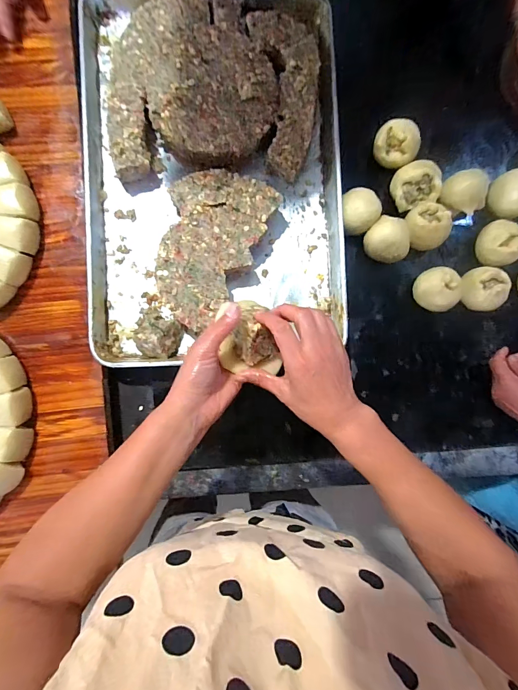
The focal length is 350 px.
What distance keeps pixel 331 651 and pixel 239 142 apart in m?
0.618

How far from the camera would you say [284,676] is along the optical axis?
0.215 m

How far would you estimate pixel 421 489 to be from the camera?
0.349m

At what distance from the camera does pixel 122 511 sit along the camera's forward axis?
0.314 meters

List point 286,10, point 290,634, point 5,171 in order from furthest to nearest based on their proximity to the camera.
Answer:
point 286,10
point 5,171
point 290,634

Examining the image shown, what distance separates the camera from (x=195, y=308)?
1.742ft

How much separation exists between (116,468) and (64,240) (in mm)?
394

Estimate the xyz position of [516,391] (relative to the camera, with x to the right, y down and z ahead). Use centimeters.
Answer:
(41.8, 7.6, 57.6)

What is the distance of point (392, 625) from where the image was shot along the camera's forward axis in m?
0.239

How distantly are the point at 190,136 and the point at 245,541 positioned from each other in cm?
56.0

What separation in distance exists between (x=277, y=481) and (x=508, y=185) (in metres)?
0.644

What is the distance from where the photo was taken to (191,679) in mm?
190

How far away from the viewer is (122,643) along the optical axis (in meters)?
0.208

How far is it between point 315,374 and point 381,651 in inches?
8.38

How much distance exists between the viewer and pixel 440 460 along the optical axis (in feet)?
2.093

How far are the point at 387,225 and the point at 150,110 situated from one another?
0.411 meters

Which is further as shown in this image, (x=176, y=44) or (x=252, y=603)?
(x=176, y=44)

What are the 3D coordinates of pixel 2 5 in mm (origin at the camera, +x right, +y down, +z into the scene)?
(-375, -496, 505)

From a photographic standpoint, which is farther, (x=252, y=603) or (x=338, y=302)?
(x=338, y=302)

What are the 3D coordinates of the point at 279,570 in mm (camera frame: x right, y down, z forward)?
(16, 174, 268)

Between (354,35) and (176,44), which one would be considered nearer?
(176,44)

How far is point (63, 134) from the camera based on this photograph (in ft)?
1.795

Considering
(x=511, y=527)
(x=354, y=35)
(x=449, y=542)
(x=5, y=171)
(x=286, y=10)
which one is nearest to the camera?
(x=449, y=542)
